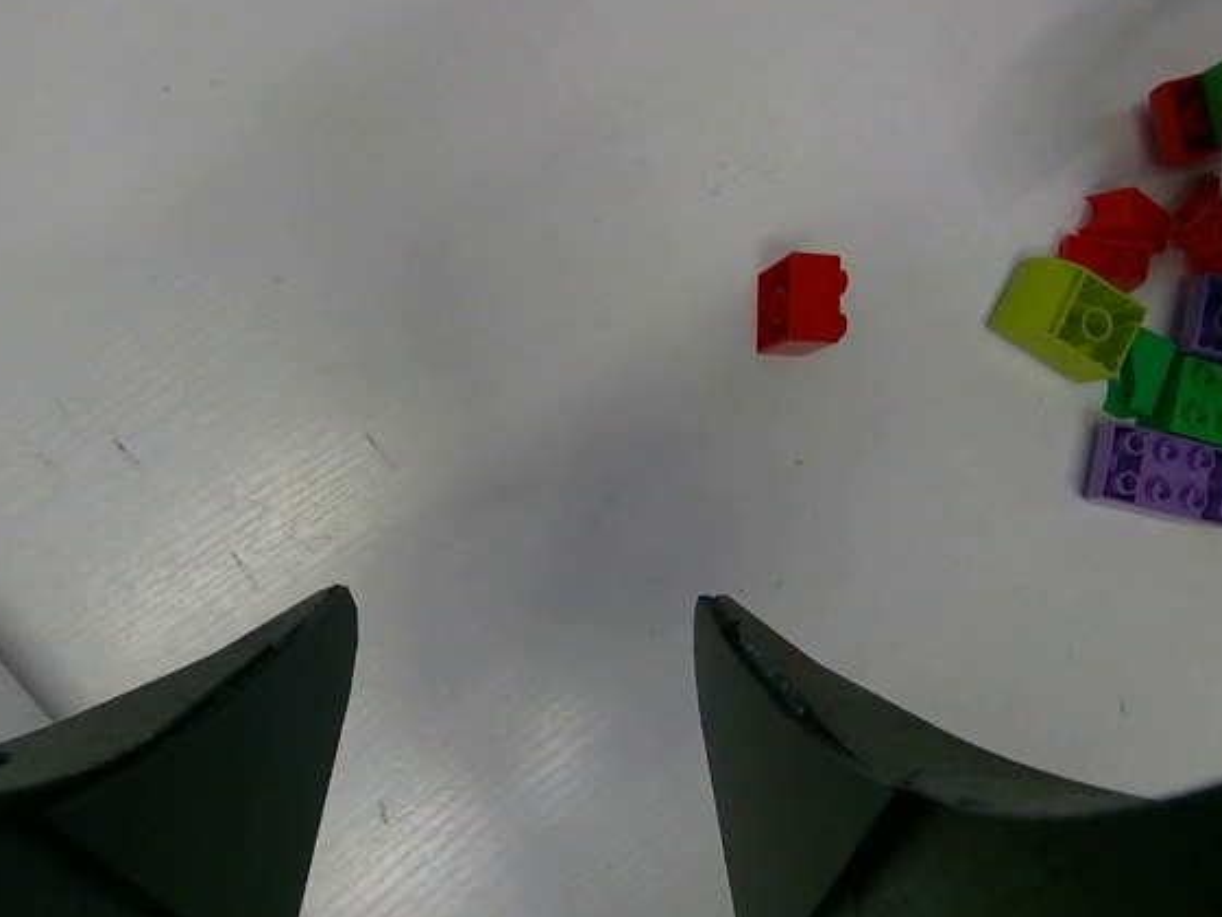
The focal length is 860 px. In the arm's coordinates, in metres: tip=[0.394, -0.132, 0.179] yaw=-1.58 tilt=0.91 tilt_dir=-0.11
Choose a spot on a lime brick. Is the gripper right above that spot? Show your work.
Lime brick: pixel (1061, 311)
Spot straight below the gripper: (481, 565)
Gap right in the image ≈ 0.221 m
Gap up in the image ≈ 0.101 m
Image right, in the arm's axes = (cos(yaw), sin(yaw)) = (cos(-1.58), sin(-1.58)) = (-0.009, -1.000)
Image up, in the arm's axes = (-sin(yaw), cos(yaw)) = (1.000, -0.009)
Move = gap right × image right + gap up × image up = 0.221 × (-0.009, -1.000) + 0.101 × (1.000, -0.009) = (0.099, -0.222) m
Goal = tip + move = (0.394, -0.132) + (0.099, -0.222) = (0.493, -0.354) m
Distance to move = √(0.099² + (-0.222)²) = 0.243 m
Lined up (within 0.02 m)? 0.243 ≥ 0.02, so no
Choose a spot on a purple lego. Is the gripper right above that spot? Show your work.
Purple lego: pixel (1153, 470)
Spot straight below the gripper: (481, 565)
Gap right in the image ≈ 0.266 m
Gap up in the image ≈ 0.040 m
Image right, in the arm's axes = (cos(yaw), sin(yaw)) = (cos(-1.58), sin(-1.58)) = (-0.009, -1.000)
Image up, in the arm's axes = (-sin(yaw), cos(yaw)) = (1.000, -0.009)
Move = gap right × image right + gap up × image up = 0.266 × (-0.009, -1.000) + 0.040 × (1.000, -0.009) = (0.038, -0.266) m
Goal = tip + move = (0.394, -0.132) + (0.038, -0.266) = (0.432, -0.398) m
Distance to move = √(0.038² + (-0.266)²) = 0.269 m
Lined up (within 0.02 m)? 0.269 ≥ 0.02, so no
